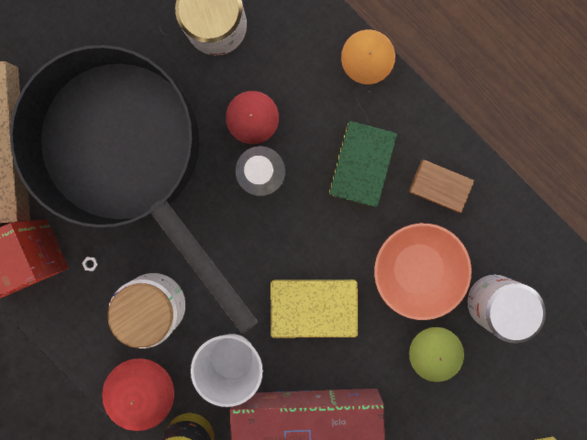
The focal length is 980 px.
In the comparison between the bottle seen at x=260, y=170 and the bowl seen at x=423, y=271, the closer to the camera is the bottle.
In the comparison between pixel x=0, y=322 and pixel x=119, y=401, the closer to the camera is pixel x=119, y=401.
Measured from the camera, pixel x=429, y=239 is 118.5 centimeters away.
